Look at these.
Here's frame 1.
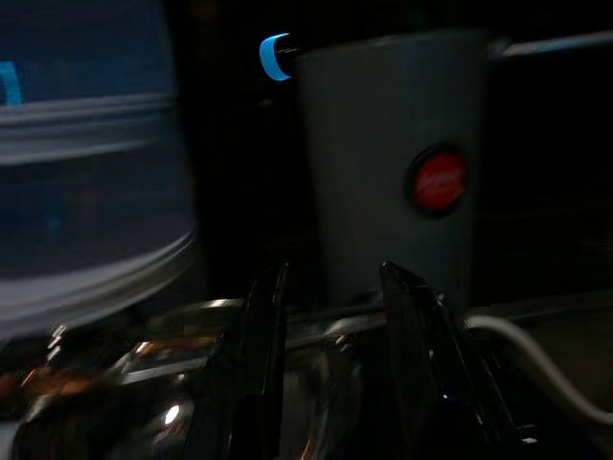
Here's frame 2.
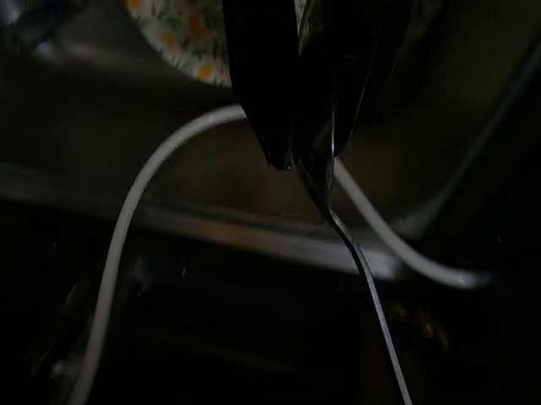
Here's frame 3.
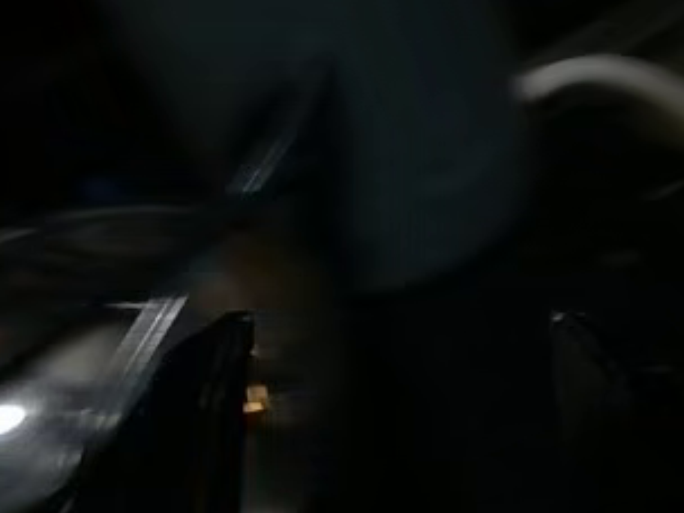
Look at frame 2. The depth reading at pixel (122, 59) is 36.5 cm.
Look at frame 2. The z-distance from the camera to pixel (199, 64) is 34.9 cm.
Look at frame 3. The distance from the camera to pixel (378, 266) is 26.2 cm.
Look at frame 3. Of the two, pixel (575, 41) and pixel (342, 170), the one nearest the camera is pixel (342, 170).
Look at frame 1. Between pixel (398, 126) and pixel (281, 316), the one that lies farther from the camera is pixel (398, 126).
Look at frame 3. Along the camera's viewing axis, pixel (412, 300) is 25.8 cm out.
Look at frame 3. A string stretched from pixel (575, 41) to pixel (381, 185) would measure 19.7 cm.
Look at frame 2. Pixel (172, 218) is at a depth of 28.5 cm.
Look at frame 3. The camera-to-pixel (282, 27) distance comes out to 21.9 cm.
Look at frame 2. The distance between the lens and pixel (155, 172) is 30.2 cm.
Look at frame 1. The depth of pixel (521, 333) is 34.3 cm.
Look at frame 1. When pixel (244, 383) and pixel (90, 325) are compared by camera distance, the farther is pixel (90, 325).
